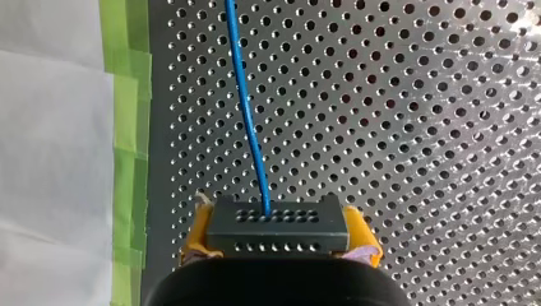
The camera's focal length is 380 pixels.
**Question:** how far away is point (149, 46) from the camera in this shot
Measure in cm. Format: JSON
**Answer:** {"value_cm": 38}

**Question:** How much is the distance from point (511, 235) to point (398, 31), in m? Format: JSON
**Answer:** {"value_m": 0.22}

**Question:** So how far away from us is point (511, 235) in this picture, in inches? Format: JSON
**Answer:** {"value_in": 15}

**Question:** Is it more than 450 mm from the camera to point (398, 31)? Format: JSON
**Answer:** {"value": false}

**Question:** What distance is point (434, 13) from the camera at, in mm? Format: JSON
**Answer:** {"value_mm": 320}

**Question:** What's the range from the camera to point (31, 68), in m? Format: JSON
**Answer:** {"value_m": 0.41}

